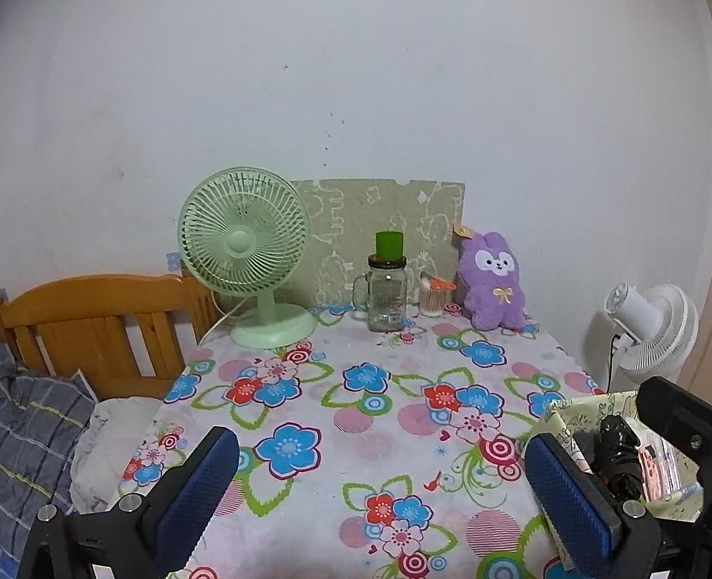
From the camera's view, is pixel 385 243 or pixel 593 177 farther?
pixel 593 177

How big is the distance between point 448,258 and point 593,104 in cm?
58.2

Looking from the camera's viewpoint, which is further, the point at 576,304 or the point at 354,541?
the point at 576,304

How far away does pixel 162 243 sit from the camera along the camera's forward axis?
0.711 metres

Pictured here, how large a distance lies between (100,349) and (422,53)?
107.9 cm

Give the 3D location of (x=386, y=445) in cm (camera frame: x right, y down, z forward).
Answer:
(3.5, 18.5, 38.1)

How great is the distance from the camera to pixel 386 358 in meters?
0.568

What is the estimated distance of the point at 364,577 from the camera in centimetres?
22.0

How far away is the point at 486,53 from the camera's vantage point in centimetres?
60.2

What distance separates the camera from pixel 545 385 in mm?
472

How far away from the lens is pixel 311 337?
64.3cm

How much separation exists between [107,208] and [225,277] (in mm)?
465

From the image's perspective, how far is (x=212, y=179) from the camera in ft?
1.547

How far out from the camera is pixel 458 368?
52.9 centimetres

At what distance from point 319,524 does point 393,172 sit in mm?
642

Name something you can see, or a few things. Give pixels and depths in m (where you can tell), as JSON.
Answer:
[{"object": "tabletop", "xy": [319, 387], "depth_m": 0.495}, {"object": "grey plaid pillow", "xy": [18, 433]}]

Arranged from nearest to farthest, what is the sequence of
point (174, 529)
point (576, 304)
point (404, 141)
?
point (174, 529)
point (404, 141)
point (576, 304)

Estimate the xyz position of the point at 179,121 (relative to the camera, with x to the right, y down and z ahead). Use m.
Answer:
(-0.390, -0.379, 0.625)
